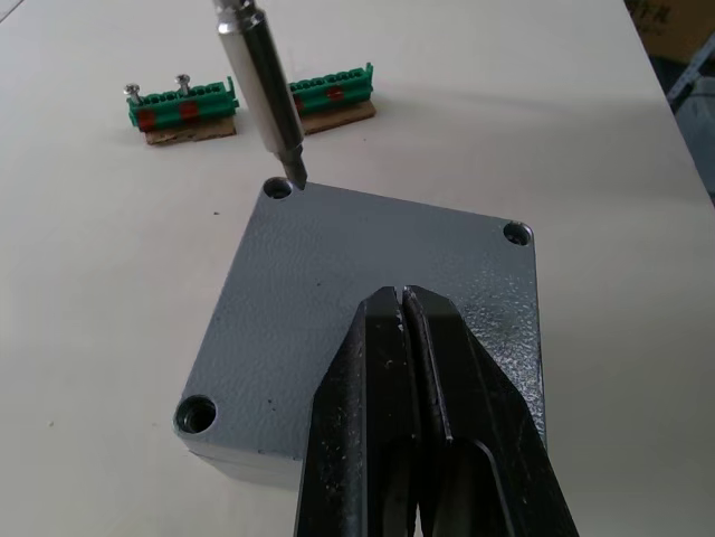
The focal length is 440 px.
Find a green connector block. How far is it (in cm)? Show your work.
Location: (172, 109)
Opposite edges: (130, 117), (235, 95)
Apparent size = sqrt((235 - 130)^2 + (117 - 95)^2) = 107 px
Actual size: about 4.9 cm
Depth = focal length * actual size / apparent size = 440 * 4.9 / 107 = 20.1 cm
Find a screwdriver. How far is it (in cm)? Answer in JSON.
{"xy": [244, 33], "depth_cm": 7.1}
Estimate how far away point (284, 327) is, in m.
0.101
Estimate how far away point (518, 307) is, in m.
0.110
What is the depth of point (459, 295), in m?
0.109
